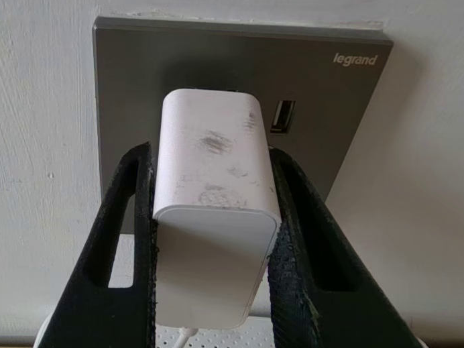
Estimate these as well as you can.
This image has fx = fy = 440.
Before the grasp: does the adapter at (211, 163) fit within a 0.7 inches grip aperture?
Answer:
No.
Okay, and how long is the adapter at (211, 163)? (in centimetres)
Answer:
7.3 centimetres end to end.
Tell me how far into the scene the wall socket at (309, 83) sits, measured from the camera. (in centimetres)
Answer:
The depth is 13.5 centimetres.
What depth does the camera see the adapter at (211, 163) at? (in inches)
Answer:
I'd say 4.2 inches.
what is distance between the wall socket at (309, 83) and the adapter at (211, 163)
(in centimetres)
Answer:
Approximately 5.1 centimetres.
